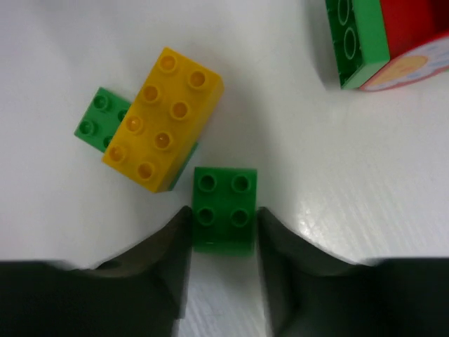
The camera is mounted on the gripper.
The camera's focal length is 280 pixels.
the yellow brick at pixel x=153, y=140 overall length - 6.3 cm.
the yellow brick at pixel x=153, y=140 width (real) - 3.4 cm.
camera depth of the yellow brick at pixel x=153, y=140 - 12.7 cm.
